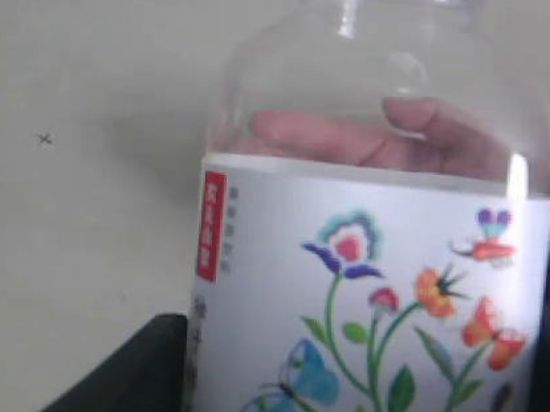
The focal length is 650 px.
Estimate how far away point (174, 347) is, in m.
0.10
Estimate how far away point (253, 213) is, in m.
0.09
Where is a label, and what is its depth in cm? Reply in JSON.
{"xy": [365, 318], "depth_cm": 8.7}
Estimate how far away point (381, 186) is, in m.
0.09
